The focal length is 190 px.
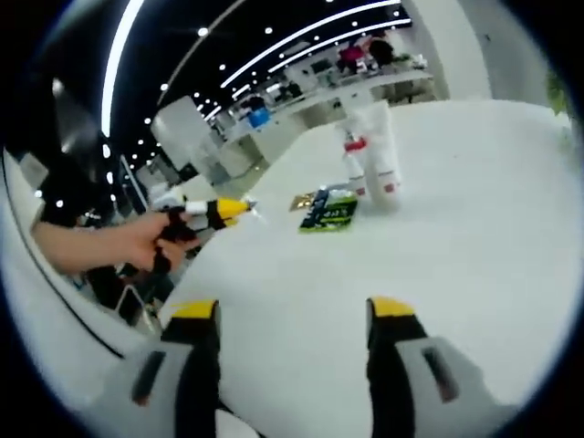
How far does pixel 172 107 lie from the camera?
11.064 ft

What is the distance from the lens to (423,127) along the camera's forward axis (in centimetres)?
47.4

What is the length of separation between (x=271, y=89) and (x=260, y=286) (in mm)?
5437

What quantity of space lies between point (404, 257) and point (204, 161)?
468.9 cm

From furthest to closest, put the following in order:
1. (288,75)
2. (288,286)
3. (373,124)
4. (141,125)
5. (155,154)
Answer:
(288,75), (155,154), (141,125), (288,286), (373,124)

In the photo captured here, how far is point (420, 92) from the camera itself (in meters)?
2.117

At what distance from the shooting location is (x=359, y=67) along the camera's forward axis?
3.327m

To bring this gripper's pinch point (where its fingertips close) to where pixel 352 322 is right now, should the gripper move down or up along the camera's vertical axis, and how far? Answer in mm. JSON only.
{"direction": "down", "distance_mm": 81}

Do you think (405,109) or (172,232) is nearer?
(172,232)

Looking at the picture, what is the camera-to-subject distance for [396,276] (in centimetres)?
22.5

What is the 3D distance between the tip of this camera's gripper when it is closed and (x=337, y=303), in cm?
14.2

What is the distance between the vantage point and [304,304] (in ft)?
0.874

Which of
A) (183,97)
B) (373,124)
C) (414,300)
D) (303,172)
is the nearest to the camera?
(414,300)

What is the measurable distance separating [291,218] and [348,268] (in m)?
0.211

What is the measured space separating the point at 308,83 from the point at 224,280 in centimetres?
562.9

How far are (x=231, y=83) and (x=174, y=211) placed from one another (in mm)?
5326

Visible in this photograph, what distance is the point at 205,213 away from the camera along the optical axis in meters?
0.261

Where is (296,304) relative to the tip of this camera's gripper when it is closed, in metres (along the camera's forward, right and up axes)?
(0.145, -0.006, -0.080)

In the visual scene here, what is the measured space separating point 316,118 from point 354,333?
11.241 ft

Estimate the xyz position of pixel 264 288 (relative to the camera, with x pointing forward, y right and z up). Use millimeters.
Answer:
(327, -52, -131)

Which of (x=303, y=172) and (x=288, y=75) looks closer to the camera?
(x=303, y=172)

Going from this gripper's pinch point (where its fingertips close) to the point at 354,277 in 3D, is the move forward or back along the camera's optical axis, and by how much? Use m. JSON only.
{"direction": "forward", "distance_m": 0.132}

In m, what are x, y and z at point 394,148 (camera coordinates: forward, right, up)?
(0.267, 0.166, 0.111)

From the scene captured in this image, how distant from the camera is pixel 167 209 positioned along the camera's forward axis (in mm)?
261

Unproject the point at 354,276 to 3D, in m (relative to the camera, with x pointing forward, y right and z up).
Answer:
(0.262, 0.091, -0.088)

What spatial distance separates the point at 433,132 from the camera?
424 millimetres
